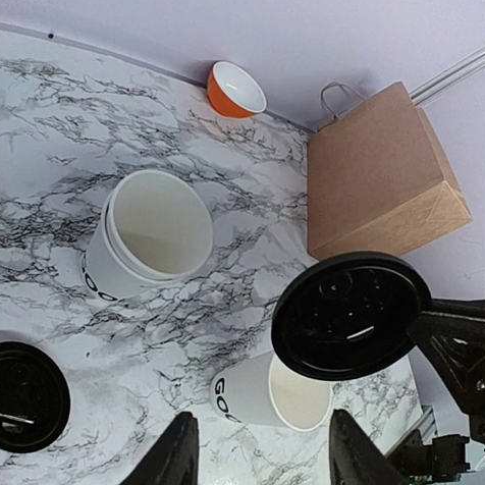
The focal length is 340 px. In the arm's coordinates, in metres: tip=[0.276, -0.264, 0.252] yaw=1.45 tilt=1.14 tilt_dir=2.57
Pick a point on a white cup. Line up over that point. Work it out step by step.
White cup: pixel (259, 390)
Going straight down, the gripper lands at: (74, 414)
Offset right in the picture ~ 0.132 m
Offset up in the picture ~ 0.034 m
Picture right, in the arm's axes = (cos(yaw), sin(yaw)) = (cos(1.45), sin(1.45)) = (0.121, 0.993)
Picture up, in the arm's axes = (-sin(yaw), cos(yaw)) = (-0.993, 0.121)
Move = offset right * picture right + offset up * picture up = 0.132 * (0.121, 0.993) + 0.034 * (-0.993, 0.121) = (-0.018, 0.135) m
Goal = tip + move = (0.276, -0.264) + (-0.018, 0.135) = (0.258, -0.129) m
Length of the move = sqrt((-0.018)**2 + 0.135**2) = 0.136 m
Lined up already (within 0.02 m)? 0.136 >= 0.02, so no
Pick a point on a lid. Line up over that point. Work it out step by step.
Lid: pixel (16, 397)
Going straight down, the gripper lands at: (74, 414)
Offset right in the picture ~ -0.054 m
Offset up in the picture ~ 0.004 m
Picture right, in the arm's axes = (cos(yaw), sin(yaw)) = (cos(1.45), sin(1.45)) = (0.121, 0.993)
Picture up, in the arm's axes = (-sin(yaw), cos(yaw)) = (-0.993, 0.121)
Move = offset right * picture right + offset up * picture up = -0.054 * (0.121, 0.993) + 0.004 * (-0.993, 0.121) = (-0.011, -0.053) m
Goal = tip + move = (0.276, -0.264) + (-0.011, -0.053) = (0.265, -0.317) m
Length of the move = sqrt((-0.011)**2 + (-0.053)**2) = 0.054 m
Lined up already (within 0.02 m)? 0.054 >= 0.02, so no
